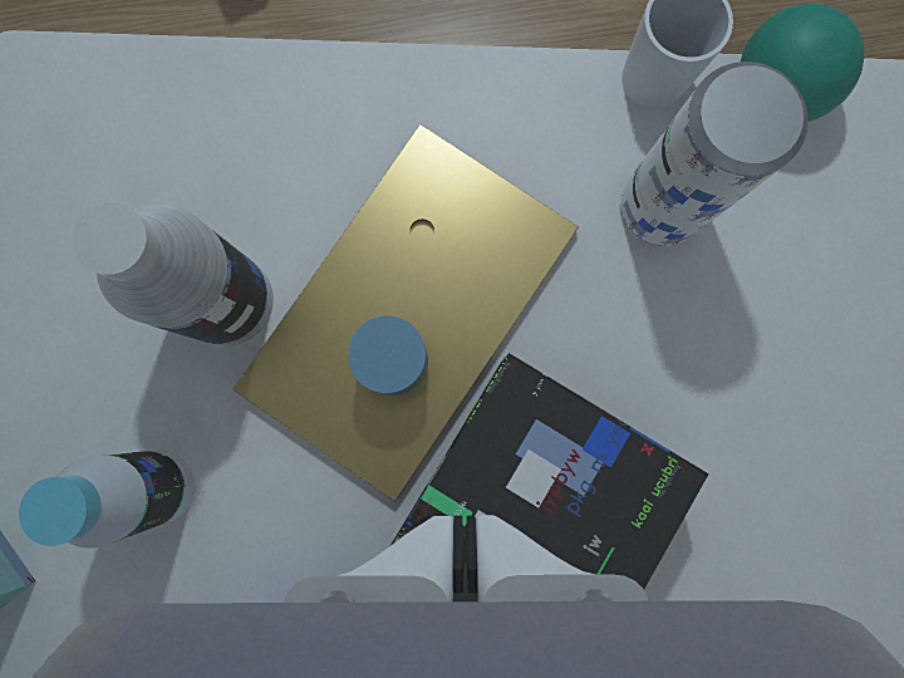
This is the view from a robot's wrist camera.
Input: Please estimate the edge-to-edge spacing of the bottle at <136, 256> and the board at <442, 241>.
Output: 0.009 m
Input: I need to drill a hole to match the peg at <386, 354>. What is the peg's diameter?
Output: 0.042 m
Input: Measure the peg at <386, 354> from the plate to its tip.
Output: 0.043 m
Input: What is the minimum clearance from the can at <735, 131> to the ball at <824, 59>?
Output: 0.047 m
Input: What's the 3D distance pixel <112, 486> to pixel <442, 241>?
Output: 0.224 m
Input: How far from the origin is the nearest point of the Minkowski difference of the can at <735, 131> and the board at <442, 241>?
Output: 0.030 m
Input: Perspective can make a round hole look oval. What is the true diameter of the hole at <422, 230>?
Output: 0.015 m
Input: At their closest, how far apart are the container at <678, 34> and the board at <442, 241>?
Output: 0.091 m
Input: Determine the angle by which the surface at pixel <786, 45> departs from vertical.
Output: 53°
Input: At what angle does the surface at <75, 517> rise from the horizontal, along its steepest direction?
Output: 0°
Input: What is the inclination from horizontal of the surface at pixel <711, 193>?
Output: 90°
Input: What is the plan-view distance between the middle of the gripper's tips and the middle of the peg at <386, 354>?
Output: 0.068 m
